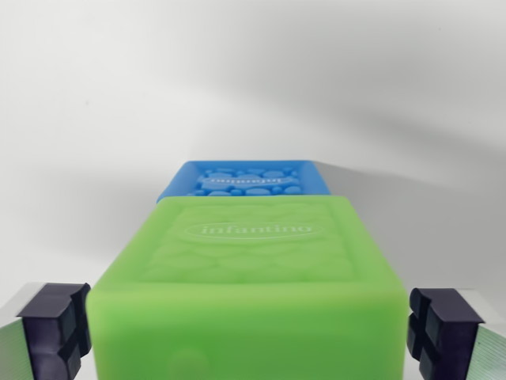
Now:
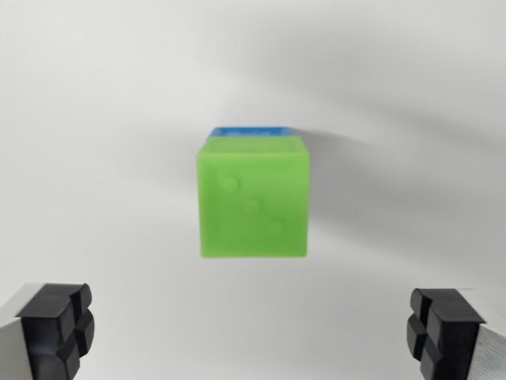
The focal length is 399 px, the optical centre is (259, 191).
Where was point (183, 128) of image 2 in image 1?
[132, 164]
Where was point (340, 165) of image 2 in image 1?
[400, 225]
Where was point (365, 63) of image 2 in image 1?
[453, 51]
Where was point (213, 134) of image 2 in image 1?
[177, 184]
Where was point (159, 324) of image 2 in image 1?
out of view
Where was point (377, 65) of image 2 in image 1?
[474, 54]
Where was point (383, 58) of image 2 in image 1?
[485, 41]
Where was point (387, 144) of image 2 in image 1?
[483, 190]
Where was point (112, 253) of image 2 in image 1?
hidden
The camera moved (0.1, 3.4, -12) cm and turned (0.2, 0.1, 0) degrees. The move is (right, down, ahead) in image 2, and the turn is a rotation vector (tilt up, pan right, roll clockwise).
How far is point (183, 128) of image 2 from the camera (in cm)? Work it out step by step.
Same point in image 1: (132, 164)
Lens distortion: small
With the camera's turn undone = (132, 164) rotated by (-0.2, -0.1, 0) degrees = (131, 165)
Shift in x = 131 − 183 = -52 px
Pixels from centre = 131 − 259 = -128 px
Depth = (focal length × move right − pixels from centre × move ahead) / shift = (399 × 0.1 − (-128) × (-12)) / (-52) = (39.9 − 1536) / (-52) = -1496.1 / (-52) = 28.8 cm
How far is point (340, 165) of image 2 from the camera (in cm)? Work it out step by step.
Same point in image 1: (400, 225)
Lens distortion: small
With the camera's turn undone = (400, 225) rotated by (-0.2, -0.1, 0) degrees = (399, 226)
Shift in y = 226 − 165 = 61 px
Pixels from centre = 226 − 191 = 35 px
Depth = (focal length × move down − pixels from centre × move ahead) / shift = (399 × 3.4 − 35 × (-12)) / 61 = (1356.6 − (-420)) / 61 = 1776.6 / 61 = 29.1 cm
